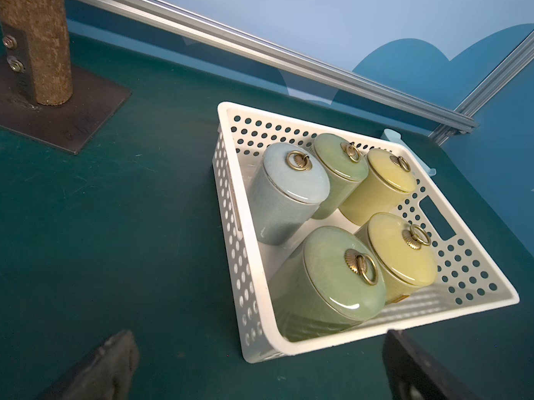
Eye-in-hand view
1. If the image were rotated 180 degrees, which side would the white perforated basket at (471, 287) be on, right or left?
Left.
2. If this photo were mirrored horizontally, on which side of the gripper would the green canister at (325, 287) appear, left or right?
Left.
